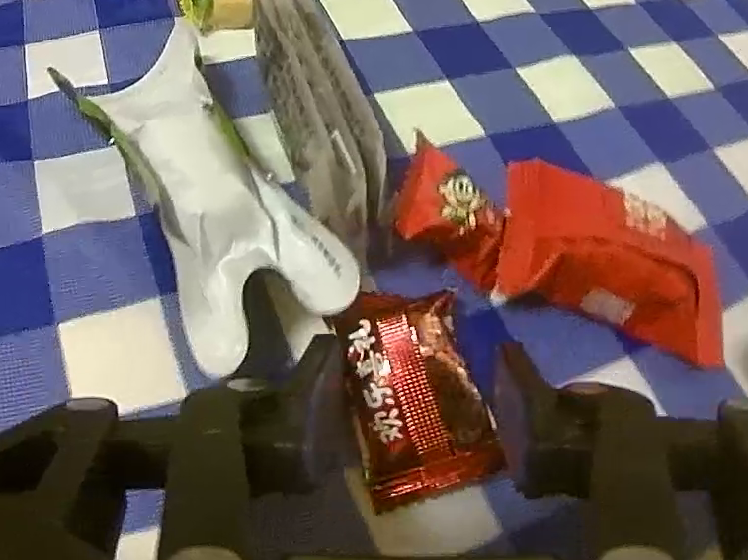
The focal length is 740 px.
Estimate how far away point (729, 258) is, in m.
0.220
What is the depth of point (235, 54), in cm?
24.0
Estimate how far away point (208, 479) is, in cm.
7.7
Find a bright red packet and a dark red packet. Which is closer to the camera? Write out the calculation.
Bright red packet: at (602, 253), depth ≈ 18.3 cm
Dark red packet: at (421, 418), depth ≈ 15.0 cm
Comparison: 15.0 < 18.3
Closer: dark red packet
